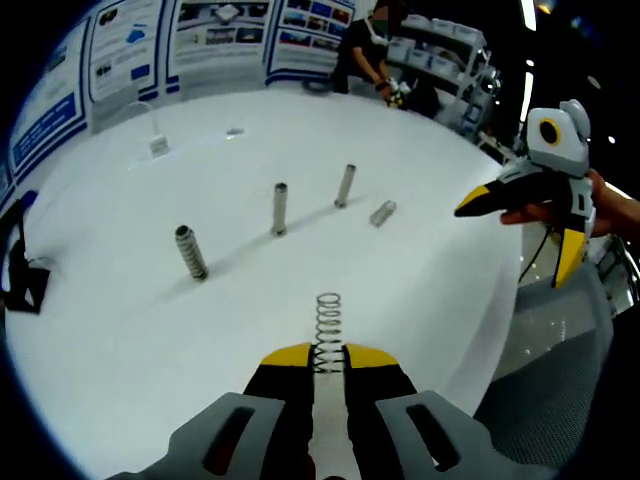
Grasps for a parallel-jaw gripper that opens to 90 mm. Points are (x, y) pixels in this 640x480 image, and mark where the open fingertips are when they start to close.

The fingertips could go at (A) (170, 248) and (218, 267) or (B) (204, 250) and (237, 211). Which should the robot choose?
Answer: A

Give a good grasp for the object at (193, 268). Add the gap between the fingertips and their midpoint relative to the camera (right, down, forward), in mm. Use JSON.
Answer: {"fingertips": [[173, 266], [212, 246]], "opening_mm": 39, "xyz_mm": [-107, 10, 150]}

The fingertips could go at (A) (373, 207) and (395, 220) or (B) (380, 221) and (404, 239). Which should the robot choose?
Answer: A

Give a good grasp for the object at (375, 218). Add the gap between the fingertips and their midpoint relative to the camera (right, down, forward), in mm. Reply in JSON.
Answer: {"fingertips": [[371, 206], [393, 222]], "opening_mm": 38, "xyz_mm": [78, -40, 272]}

